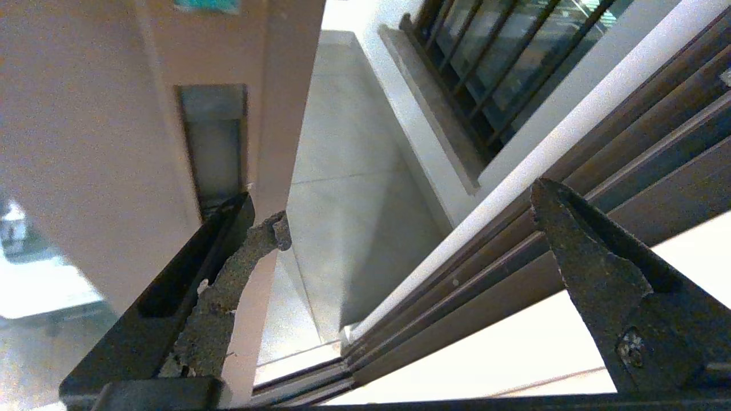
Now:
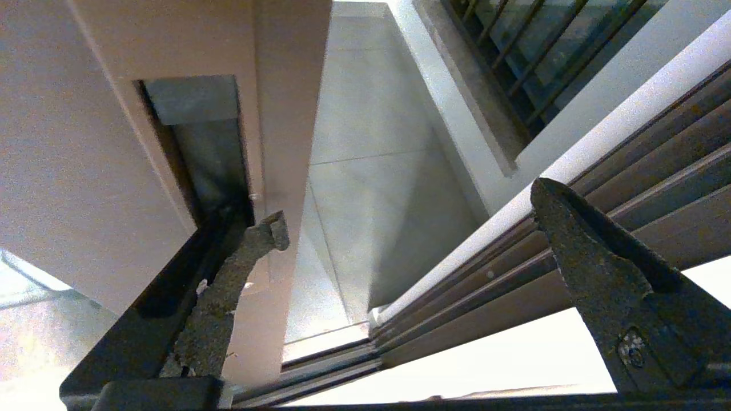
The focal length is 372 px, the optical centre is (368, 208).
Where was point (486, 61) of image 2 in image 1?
[448, 88]
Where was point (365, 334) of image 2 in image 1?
[337, 353]
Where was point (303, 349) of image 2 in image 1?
[274, 371]
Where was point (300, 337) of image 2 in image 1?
[271, 358]
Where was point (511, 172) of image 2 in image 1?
[474, 190]
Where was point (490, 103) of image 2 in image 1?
[453, 126]
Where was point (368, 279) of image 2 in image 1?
[339, 297]
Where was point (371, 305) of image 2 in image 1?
[342, 323]
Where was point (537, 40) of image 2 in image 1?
[493, 68]
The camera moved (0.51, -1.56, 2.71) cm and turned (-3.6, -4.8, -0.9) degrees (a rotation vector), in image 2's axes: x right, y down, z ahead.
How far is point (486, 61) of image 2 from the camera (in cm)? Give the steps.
Match in image 1: (448, 88)
Lens distortion: small
Without the rotation = (448, 88) rotated by (3.6, 4.8, 0.9) degrees = (486, 60)
Parallax in y = 60 - 61 = -1 px, too small to triangulate
Depth ≈ 135.4 cm
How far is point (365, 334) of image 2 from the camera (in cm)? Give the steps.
Match in image 1: (337, 353)
Lens distortion: small
Without the rotation = (337, 353) rotated by (3.6, 4.8, 0.9) degrees = (367, 326)
Parallax in y = 326 - 334 = -8 px, too small to triangulate
Depth ≈ 117.5 cm
